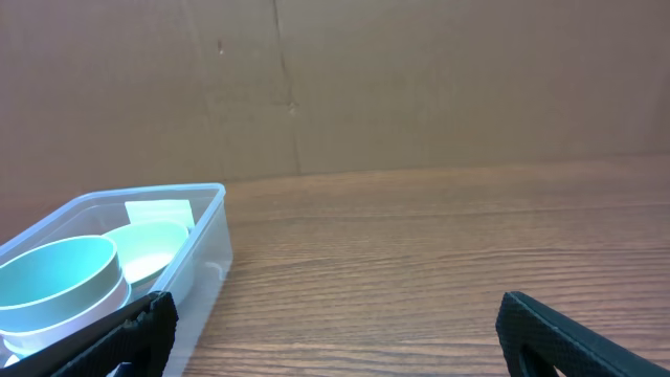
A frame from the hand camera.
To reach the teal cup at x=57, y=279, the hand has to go left.
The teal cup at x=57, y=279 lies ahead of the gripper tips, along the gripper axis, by 13 cm.
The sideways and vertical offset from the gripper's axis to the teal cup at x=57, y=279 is 21 cm left and 10 cm down.
